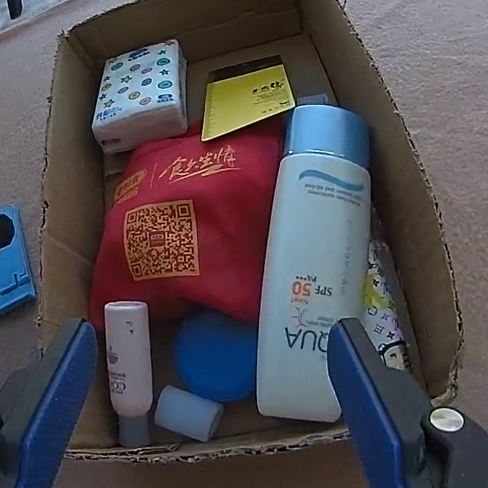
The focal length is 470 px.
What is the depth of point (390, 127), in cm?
19.7
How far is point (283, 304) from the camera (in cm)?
18.2
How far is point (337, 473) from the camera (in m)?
0.186
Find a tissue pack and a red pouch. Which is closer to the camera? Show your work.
Tissue pack: pixel (142, 93), depth: about 26.1 cm
Red pouch: pixel (185, 226), depth: about 20.8 cm
Depths: 20.8 < 26.1
Answer: red pouch
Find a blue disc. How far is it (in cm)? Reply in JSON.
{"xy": [215, 353], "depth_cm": 20.4}
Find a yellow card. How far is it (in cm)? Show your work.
Position in the image: (246, 108)
Endpoints: (203, 110), (288, 78)
Span in the image = sqrt((288 - 203)^2 + (110 - 78)^2) = 91 px
Actual span: about 5.1 cm
Distance from the camera = focal length * actual span / span in the image = 470 * 5.1 / 91 = 26.3 cm
